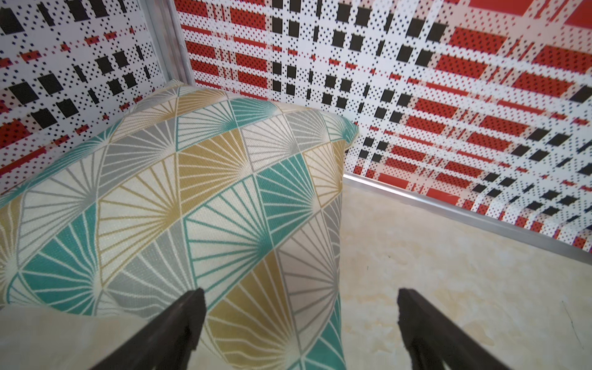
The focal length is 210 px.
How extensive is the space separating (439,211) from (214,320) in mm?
477

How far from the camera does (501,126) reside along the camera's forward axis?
0.36 m

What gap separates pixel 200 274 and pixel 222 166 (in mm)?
97

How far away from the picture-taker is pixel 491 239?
0.41 m

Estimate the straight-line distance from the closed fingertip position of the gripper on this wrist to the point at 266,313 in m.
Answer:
0.08

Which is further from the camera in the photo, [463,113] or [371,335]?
[463,113]

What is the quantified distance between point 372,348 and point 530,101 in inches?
16.71

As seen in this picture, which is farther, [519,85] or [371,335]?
[519,85]

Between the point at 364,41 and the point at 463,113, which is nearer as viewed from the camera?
the point at 364,41

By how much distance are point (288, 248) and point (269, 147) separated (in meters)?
0.12

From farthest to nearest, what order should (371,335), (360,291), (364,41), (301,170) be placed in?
(364,41), (360,291), (371,335), (301,170)

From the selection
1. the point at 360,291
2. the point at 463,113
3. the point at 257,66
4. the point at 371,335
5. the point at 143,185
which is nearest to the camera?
the point at 143,185

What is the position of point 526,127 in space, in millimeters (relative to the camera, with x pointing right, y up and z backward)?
(387, 89, -353)

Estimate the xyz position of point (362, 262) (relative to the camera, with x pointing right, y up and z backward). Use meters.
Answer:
(0.105, -0.124, -0.348)

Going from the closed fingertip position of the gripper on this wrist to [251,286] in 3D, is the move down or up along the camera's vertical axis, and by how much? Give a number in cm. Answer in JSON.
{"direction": "down", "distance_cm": 2.7}

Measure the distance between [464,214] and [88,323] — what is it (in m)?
0.66

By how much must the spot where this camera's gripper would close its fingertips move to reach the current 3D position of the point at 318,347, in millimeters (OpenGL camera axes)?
(15, -70, -66)

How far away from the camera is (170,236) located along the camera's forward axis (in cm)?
17.1

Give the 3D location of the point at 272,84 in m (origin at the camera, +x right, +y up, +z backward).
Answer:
(-0.057, 0.196, -0.443)

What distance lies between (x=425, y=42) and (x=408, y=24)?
3.7 cm

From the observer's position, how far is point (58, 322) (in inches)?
9.95

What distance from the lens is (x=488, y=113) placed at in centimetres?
35.7

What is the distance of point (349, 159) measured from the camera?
1.690 feet

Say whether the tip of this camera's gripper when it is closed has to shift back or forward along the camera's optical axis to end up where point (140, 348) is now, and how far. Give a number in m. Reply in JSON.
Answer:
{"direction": "back", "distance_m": 0.032}

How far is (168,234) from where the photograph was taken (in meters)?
0.17

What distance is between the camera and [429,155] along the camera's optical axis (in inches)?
17.44

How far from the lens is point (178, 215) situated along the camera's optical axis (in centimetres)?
17.8
